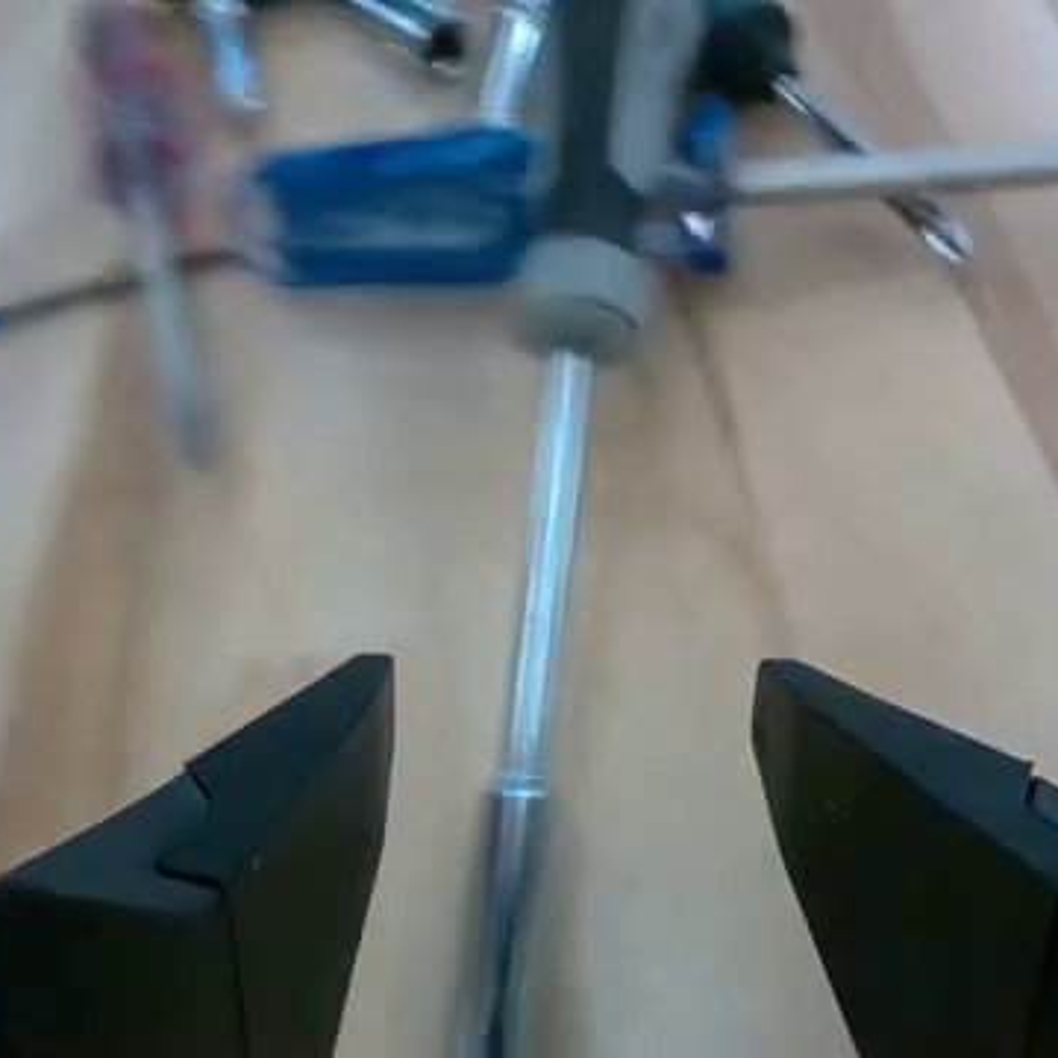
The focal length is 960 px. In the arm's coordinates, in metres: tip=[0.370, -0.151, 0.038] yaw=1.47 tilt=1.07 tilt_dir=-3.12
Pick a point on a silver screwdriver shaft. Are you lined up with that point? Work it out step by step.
Silver screwdriver shaft: pixel (524, 736)
Going straight down, the gripper lands at: (612, 815)
Gap right in the image ≈ -0.011 m
Gap up in the image ≈ 0.011 m
Image right, in the arm's axes = (cos(yaw), sin(yaw)) = (cos(1.47), sin(1.47)) = (0.101, 0.995)
Image up, in the arm's axes = (-sin(yaw), cos(yaw)) = (-0.995, 0.101)
Move = gap right * image right + gap up * image up = -0.011 * (0.101, 0.995) + 0.011 * (-0.995, 0.101) = (-0.012, -0.010) m
Goal = tip + move = (0.370, -0.151) + (-0.012, -0.010) = (0.358, -0.161) m
Length of the move = sqrt((-0.012)^2 + (-0.010)^2) = 0.016 m
Lined up (within 0.02 m)? 0.016 < 0.02, so yes
